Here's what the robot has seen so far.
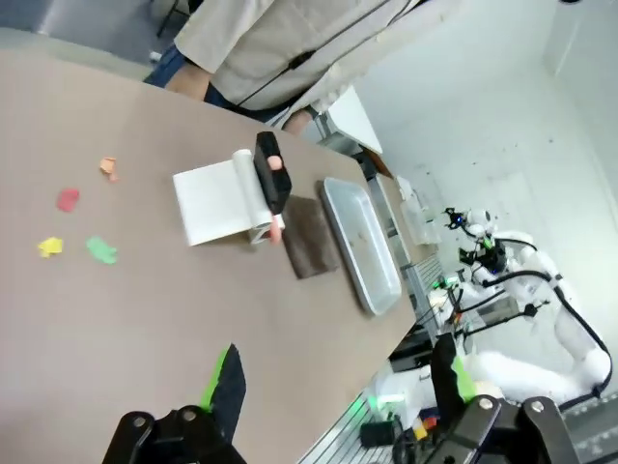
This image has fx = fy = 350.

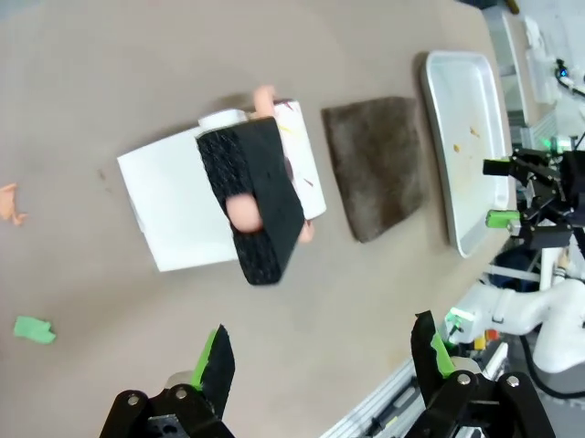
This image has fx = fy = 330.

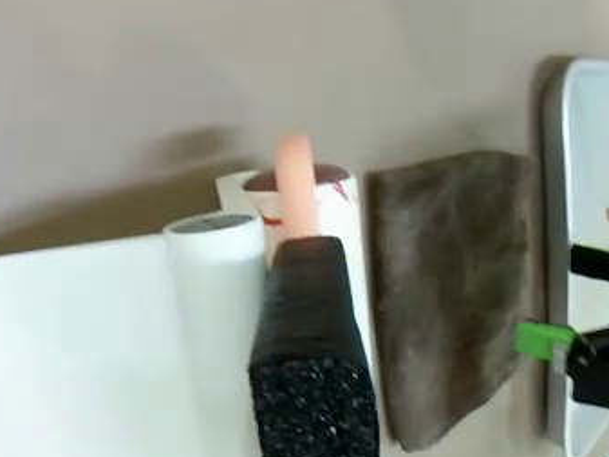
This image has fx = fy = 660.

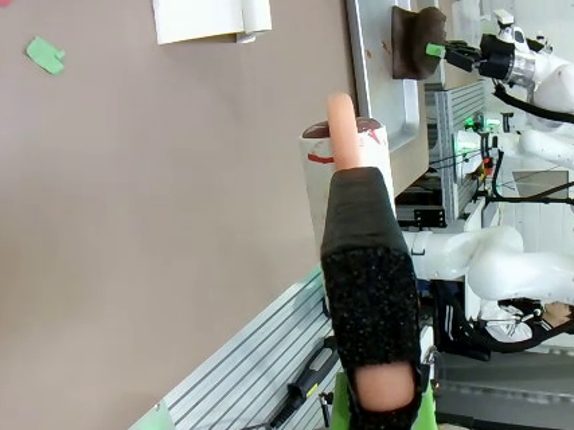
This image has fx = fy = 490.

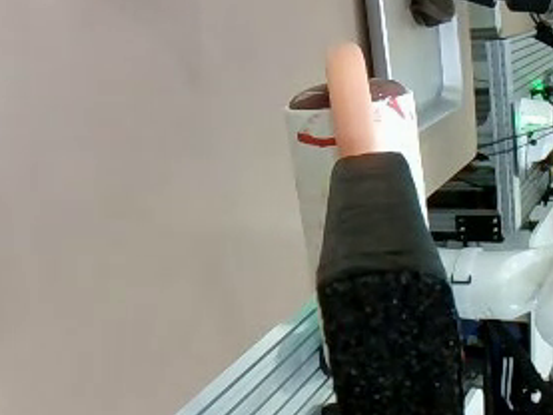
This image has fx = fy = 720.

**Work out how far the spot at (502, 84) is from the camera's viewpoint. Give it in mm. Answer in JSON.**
{"result_mm": 2061}

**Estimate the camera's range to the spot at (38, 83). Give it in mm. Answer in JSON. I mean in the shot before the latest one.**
{"result_mm": 346}

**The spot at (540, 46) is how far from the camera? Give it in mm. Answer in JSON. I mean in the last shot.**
{"result_mm": 2472}

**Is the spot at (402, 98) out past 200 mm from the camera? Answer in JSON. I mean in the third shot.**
{"result": true}

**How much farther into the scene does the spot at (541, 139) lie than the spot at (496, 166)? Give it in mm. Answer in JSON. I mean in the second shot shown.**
{"result_mm": 1169}

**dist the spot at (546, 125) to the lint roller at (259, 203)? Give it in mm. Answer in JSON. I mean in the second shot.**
{"result_mm": 2266}

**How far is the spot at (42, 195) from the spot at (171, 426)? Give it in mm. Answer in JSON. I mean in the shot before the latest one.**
{"result_mm": 432}

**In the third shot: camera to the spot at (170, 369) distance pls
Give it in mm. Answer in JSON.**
{"result_mm": 182}

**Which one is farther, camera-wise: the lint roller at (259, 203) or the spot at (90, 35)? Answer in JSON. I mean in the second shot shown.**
{"result": "spot at (90, 35)"}

